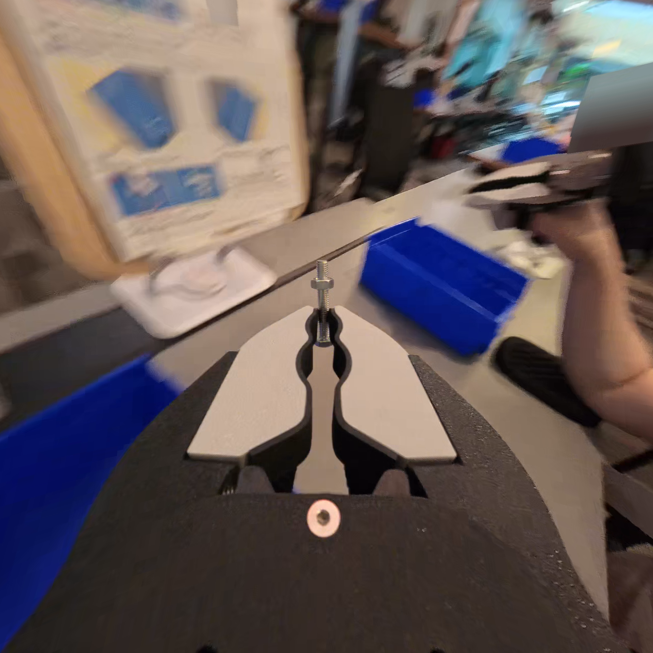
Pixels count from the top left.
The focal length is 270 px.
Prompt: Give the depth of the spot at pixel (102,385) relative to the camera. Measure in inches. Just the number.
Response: 9.3

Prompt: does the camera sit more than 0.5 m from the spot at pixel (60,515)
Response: no

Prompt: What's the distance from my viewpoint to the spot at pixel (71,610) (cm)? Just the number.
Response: 4.2

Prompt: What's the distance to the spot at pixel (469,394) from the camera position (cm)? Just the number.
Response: 44.6

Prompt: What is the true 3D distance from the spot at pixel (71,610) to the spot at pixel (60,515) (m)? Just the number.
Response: 0.313

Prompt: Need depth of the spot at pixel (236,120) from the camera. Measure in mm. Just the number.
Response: 340

